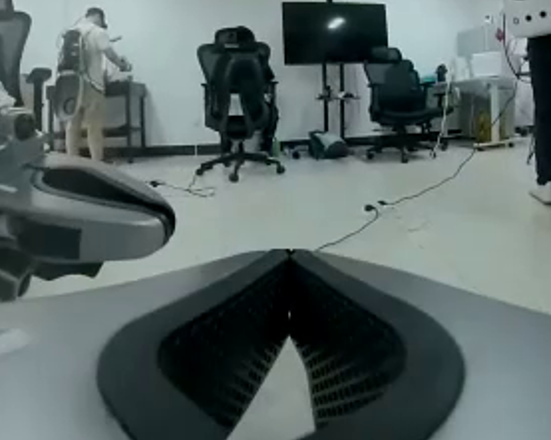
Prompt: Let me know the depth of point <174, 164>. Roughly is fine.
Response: Approximately 290cm.

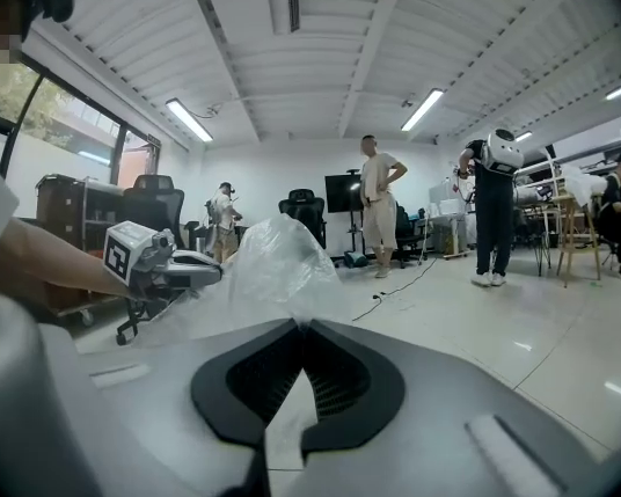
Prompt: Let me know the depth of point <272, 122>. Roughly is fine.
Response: Approximately 300cm.

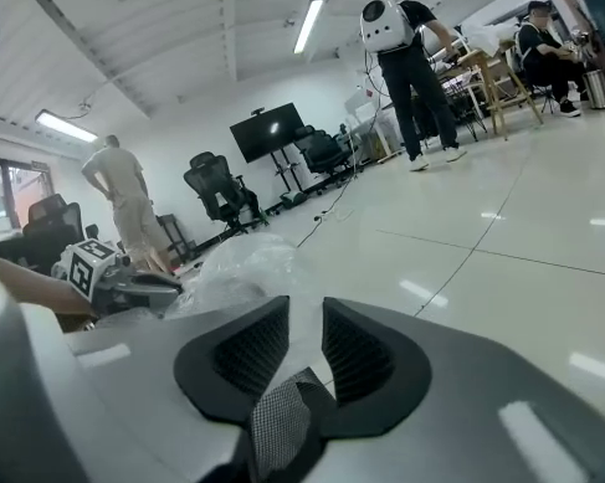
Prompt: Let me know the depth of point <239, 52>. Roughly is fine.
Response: Approximately 220cm.

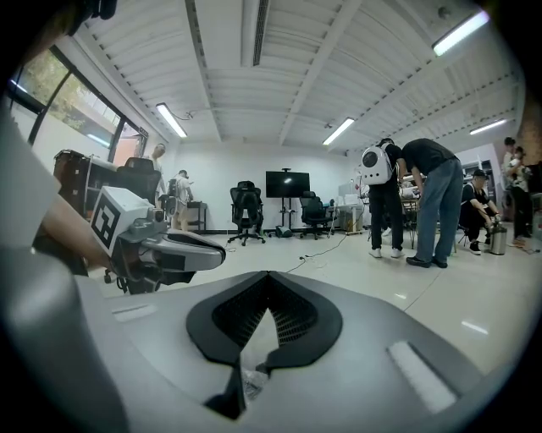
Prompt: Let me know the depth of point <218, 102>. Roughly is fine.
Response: Approximately 214cm.

